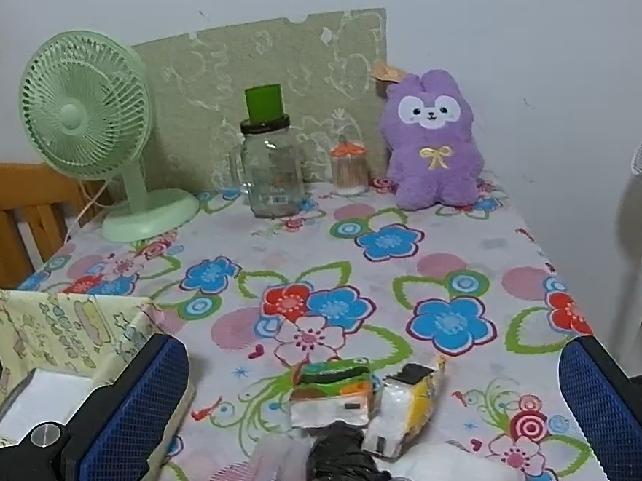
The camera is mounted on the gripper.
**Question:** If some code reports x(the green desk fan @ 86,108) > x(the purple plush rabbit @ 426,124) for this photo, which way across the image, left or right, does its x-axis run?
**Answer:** left

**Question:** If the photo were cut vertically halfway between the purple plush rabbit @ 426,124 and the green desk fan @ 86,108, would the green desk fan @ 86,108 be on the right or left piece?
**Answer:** left

